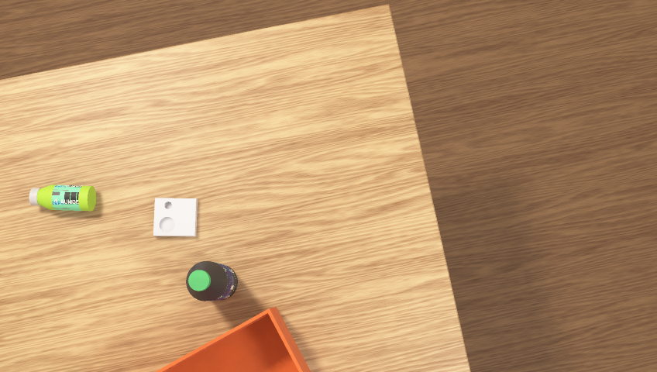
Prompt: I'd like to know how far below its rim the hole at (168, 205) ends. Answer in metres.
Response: 0.010 m

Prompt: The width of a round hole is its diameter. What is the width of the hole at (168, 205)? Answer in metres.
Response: 0.013 m

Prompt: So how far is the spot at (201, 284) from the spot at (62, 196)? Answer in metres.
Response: 0.332 m

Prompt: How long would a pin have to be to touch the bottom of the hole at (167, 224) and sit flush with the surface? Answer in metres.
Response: 0.007 m

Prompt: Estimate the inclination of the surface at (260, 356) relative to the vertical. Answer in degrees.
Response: 90 deg

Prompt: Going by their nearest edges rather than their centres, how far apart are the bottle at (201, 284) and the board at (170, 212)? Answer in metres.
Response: 0.058 m

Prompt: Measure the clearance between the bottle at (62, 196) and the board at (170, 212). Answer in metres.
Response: 0.105 m

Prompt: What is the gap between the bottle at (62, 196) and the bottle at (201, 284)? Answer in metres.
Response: 0.218 m

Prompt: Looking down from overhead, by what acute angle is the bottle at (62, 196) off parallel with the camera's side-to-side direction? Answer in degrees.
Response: 2 deg

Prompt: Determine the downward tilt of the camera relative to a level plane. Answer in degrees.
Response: 81 deg

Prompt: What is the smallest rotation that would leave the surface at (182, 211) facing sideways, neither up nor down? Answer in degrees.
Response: 90 deg

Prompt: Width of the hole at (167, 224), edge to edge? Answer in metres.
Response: 0.027 m

